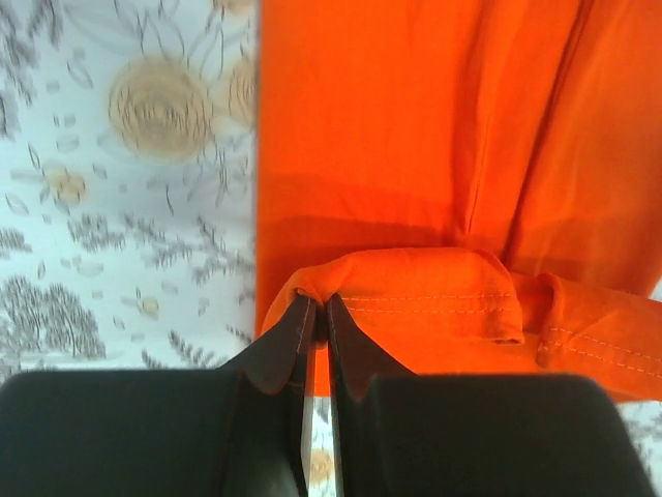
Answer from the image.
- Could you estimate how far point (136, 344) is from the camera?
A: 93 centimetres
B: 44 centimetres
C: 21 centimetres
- C
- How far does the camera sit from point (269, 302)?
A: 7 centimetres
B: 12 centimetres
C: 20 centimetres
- C
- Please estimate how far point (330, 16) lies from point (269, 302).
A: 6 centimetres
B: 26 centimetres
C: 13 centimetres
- C
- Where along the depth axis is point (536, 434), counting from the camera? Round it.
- 3 centimetres.
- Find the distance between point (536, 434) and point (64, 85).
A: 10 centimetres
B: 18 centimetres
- B
